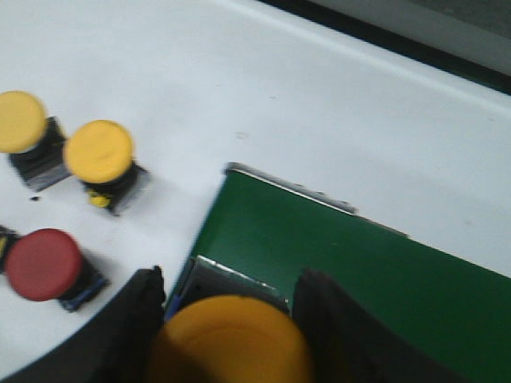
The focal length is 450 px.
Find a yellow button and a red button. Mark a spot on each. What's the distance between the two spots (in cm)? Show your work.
Yellow button: at (13, 118), depth ≈ 25.7 cm
Red button: at (45, 261), depth ≈ 23.5 cm
Offset across the image ≈ 8.3 cm
Depth offset = 25.7 - 23.5 = 2.2 cm
Distance = √(offset across the image² + depth offset²) = √(8.3² + 2.2²) = 8.6 cm
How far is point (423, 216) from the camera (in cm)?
33.0
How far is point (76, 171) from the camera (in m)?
0.25
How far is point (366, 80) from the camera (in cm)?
36.2
